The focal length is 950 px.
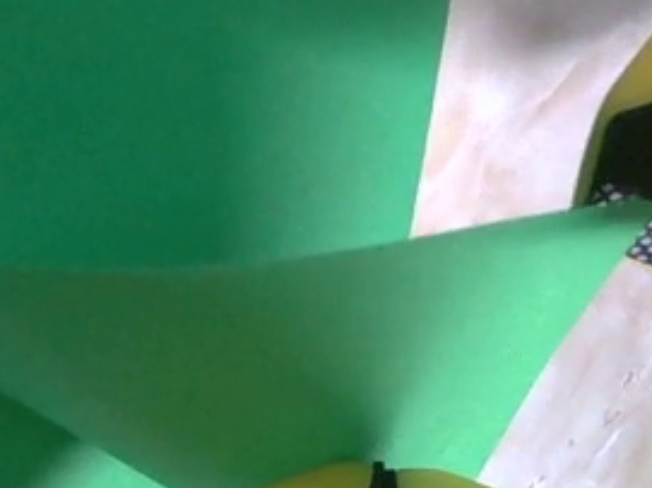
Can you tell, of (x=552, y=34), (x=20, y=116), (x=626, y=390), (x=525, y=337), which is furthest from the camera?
(x=626, y=390)

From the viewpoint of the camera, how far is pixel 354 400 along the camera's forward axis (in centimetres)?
9.1

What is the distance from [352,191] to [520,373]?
0.030 metres

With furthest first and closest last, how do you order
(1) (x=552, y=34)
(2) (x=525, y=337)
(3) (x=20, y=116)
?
(1) (x=552, y=34) → (2) (x=525, y=337) → (3) (x=20, y=116)

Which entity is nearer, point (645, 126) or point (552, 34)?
point (645, 126)

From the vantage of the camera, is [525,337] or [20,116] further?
[525,337]

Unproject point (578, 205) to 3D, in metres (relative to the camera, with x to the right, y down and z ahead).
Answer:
(0.026, -0.004, 0.095)

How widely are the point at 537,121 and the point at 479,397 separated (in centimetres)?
6.1

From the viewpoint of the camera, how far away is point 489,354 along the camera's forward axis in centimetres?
9.7

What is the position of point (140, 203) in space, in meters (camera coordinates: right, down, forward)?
(-0.018, -0.004, 0.092)

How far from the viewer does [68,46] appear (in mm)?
79

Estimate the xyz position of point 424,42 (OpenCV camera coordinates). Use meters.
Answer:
(0.012, -0.025, 0.117)

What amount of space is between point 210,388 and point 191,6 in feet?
0.114

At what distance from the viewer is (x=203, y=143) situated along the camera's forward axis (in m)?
0.095

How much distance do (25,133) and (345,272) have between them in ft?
0.096

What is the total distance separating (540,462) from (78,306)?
151 millimetres

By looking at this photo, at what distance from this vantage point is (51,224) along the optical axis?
0.085 meters

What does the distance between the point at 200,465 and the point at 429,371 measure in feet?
0.077

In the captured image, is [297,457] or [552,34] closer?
[297,457]

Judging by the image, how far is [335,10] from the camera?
0.102 meters

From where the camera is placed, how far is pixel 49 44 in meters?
0.077

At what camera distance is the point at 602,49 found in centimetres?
15.7

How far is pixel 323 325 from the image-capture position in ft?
0.279
